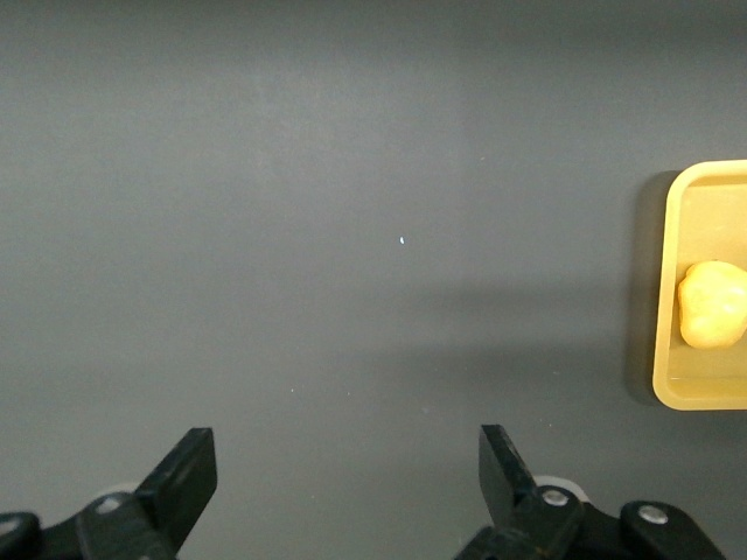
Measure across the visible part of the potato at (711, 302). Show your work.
Real size ≈ 9.0 cm
Opposite edges: (711, 261), (711, 348)
Size in the image = 348 - 261 = 87 px
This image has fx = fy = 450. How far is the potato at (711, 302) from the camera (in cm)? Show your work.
Depth = focal length · real size / size in the image = 450 · 9.0 / 87 = 46.6 cm
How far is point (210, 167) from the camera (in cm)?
49.0
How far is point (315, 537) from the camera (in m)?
0.572
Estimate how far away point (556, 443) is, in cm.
53.1
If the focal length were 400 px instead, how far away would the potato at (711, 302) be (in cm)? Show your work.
Depth = focal length · real size / size in the image = 400 · 9.0 / 87 = 41.4 cm
